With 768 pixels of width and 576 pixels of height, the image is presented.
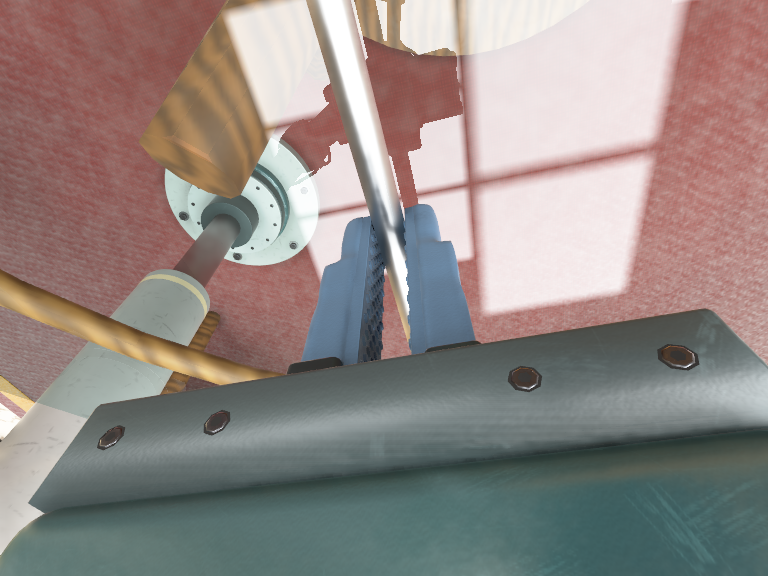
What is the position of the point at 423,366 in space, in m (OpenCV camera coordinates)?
(0.007, 0.013, 0.065)

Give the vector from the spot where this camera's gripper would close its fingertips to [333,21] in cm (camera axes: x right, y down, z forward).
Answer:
(-1.7, -4.8, -5.0)

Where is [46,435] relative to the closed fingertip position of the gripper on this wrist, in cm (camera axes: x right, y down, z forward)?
(-35.7, 17.5, 26.1)

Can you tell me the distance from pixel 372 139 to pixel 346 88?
0.051 feet

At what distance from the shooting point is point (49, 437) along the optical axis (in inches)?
16.22

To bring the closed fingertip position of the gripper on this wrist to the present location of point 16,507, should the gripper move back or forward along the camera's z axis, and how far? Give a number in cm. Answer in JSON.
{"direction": "forward", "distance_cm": 21.1}

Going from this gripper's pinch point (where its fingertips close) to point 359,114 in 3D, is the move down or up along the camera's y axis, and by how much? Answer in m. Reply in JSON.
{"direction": "up", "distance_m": 0.030}

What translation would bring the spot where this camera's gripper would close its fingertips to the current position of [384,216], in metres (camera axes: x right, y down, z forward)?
(-0.004, -0.004, -0.017)

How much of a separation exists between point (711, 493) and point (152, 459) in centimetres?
7.5

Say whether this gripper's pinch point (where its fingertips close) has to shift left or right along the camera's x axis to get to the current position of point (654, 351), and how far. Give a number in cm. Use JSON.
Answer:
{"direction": "right", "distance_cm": 3.5}

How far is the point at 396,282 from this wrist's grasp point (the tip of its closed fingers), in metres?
0.019

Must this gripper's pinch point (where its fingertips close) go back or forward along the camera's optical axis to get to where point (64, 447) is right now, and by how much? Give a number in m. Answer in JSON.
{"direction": "forward", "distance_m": 0.261}

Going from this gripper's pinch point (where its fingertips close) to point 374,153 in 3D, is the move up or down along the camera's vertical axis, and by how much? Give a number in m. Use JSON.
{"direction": "up", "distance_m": 0.021}

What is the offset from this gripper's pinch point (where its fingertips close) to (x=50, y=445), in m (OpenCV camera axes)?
(-0.348, 0.183, 0.256)

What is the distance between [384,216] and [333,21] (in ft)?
0.186

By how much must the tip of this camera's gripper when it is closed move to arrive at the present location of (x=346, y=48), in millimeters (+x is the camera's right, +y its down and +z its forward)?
(-14, -43, -46)

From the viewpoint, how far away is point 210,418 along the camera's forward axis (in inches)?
2.64

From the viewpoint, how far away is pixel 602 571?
0.038 metres

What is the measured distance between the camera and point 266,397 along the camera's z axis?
68 mm

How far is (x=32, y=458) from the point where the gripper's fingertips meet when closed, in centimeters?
47.0
